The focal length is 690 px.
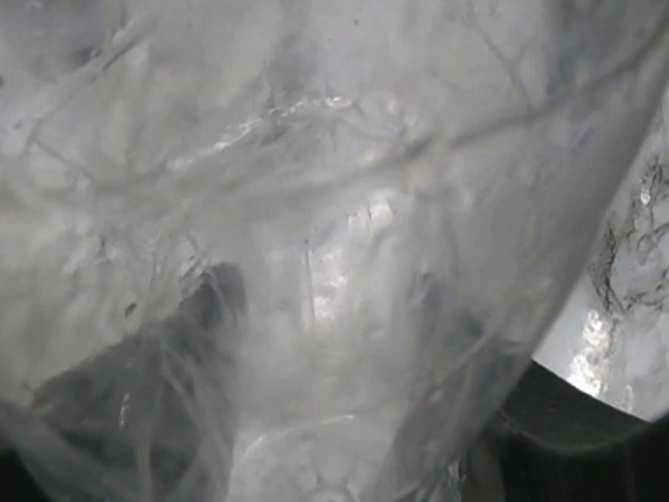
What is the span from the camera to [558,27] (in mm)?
404

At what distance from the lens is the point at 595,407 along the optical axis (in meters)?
0.080

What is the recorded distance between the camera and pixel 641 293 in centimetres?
32.6

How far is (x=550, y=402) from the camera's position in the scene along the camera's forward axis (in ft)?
0.266

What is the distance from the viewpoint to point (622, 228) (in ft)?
1.107

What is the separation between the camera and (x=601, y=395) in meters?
0.310

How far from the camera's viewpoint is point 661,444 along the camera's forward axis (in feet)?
0.131

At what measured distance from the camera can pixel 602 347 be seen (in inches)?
12.47

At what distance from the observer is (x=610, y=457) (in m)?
0.043
